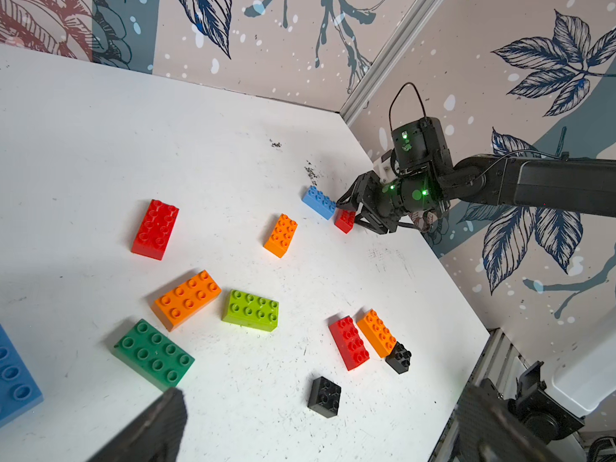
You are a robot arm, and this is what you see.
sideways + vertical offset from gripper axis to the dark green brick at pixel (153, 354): The alignment correction needed for the dark green brick at pixel (153, 354) in the gripper's own frame is 6.1 inches to the left and 4.7 inches down.
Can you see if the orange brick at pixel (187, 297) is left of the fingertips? yes
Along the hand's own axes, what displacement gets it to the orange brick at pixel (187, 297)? In the end effector's own frame, reaching the orange brick at pixel (187, 297) takes a move of 5.7 inches to the left, 4.1 inches down and 7.2 inches forward.
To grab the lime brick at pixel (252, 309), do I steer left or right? Left, no doubt.
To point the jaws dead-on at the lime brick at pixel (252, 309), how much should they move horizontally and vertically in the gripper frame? To center the lime brick at pixel (252, 309) on the tool axis, the gripper moves 3.3 inches to the left and 5.5 inches down.
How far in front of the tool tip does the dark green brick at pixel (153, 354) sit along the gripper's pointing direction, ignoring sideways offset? The dark green brick at pixel (153, 354): 5.0 inches.
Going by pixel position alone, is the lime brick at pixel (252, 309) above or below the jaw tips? The lime brick at pixel (252, 309) appears above the jaw tips in the picture.
